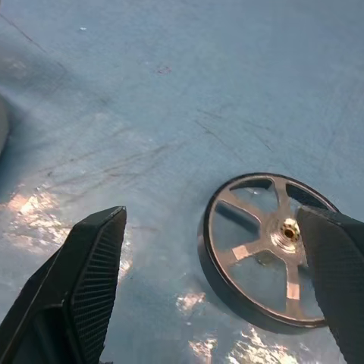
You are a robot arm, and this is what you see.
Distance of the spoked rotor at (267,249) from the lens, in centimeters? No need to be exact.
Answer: about 17 cm
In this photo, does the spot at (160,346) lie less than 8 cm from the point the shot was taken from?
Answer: no
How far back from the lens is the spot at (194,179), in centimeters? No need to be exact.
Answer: about 20 cm
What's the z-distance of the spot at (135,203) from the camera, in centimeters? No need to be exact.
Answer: about 19 cm
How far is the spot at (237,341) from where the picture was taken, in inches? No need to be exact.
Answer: about 7 in
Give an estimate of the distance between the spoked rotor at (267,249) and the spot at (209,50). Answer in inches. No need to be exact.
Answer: about 7 in
